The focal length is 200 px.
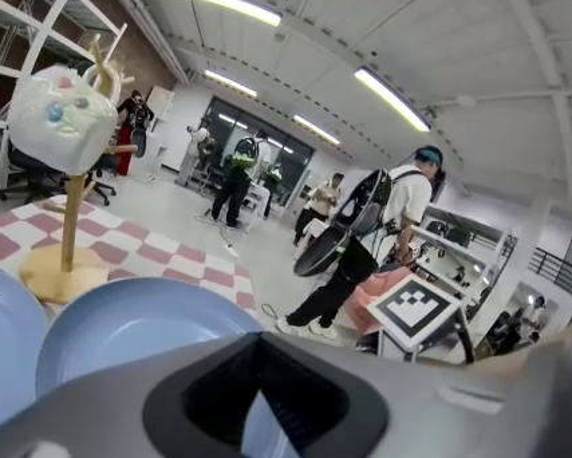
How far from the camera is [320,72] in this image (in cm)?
281.5

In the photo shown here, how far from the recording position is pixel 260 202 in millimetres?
3264

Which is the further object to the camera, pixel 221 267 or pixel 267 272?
pixel 267 272

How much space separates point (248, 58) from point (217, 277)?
4228 millimetres

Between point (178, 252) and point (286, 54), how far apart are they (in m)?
3.550

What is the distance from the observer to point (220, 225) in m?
2.970

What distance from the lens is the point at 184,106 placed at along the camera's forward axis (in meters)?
4.431

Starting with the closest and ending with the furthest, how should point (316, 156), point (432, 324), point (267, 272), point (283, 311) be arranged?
point (432, 324) < point (283, 311) < point (267, 272) < point (316, 156)

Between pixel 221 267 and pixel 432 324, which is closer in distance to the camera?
pixel 432 324

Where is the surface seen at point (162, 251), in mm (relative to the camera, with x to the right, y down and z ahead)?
(-315, 56, 456)

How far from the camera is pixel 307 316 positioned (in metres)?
1.455

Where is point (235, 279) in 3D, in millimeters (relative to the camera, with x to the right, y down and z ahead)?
(-137, 138, 526)

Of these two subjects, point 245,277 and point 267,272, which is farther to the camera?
point 267,272

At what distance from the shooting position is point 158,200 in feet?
8.484

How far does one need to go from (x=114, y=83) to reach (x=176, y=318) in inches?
11.98

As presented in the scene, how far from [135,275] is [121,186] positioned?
286.4 cm

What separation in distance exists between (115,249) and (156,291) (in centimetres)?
26.5

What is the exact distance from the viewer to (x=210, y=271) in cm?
50.2

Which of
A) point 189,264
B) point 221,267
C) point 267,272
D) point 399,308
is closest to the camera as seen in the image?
point 399,308

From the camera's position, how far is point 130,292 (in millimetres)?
184

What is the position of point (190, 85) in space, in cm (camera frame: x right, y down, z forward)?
(-235.9, -386.4, 431.1)

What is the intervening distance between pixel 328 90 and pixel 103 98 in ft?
13.054

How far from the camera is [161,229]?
73.96 inches
